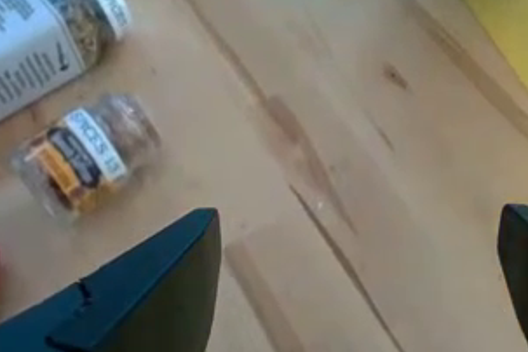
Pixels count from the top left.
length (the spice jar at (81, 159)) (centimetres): 5.6
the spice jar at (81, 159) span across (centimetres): 3.7
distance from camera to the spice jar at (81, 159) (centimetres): 23.3
